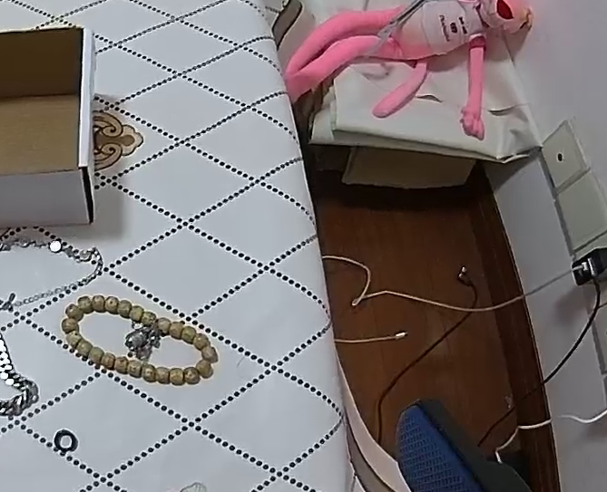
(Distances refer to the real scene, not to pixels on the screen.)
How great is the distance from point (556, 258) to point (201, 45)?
2.039 feet

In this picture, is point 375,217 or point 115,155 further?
point 375,217

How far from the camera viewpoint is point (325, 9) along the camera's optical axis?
2.847ft

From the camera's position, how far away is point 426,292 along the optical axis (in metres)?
0.922

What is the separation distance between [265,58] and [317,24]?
1.425 feet

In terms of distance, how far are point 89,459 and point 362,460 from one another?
197 mm

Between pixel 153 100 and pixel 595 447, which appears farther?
pixel 595 447

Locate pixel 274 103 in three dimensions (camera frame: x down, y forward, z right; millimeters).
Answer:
(-114, 440, -21)

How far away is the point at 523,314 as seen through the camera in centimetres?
87.3

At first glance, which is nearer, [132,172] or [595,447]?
[132,172]

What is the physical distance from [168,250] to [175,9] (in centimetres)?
23.8

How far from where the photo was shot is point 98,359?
1.040ft

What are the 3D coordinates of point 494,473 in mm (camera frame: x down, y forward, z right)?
(38, 88, 35)

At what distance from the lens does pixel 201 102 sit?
1.387 ft

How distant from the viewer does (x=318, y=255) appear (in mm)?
397

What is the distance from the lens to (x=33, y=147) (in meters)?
0.365

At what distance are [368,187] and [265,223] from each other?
1.986 ft

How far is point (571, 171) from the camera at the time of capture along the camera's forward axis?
2.470ft

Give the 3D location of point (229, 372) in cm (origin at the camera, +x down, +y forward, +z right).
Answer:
(8.0, 34.3, -4.5)

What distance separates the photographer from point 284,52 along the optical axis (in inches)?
24.01

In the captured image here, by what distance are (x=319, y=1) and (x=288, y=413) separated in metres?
0.740

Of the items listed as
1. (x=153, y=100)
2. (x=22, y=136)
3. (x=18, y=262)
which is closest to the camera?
(x=18, y=262)

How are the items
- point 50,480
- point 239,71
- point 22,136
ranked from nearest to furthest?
1. point 50,480
2. point 22,136
3. point 239,71
